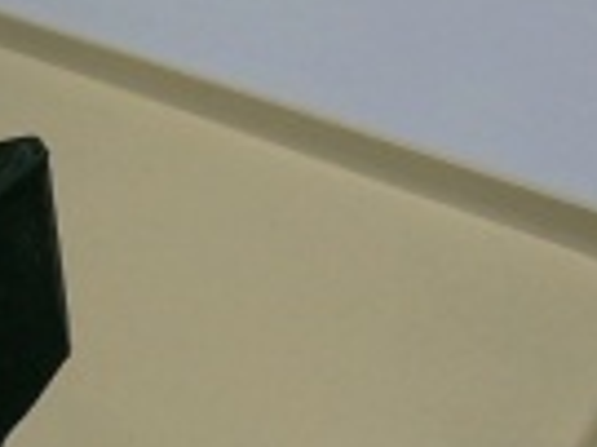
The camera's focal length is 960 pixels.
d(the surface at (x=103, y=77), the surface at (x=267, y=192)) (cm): 10.3
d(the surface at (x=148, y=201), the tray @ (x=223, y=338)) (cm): 7.1
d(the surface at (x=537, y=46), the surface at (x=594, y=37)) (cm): 2.6
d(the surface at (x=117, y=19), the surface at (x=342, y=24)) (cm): 10.0
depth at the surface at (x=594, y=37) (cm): 38.9
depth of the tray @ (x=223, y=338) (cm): 26.9
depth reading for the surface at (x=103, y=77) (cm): 38.4
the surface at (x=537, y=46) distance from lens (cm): 38.6
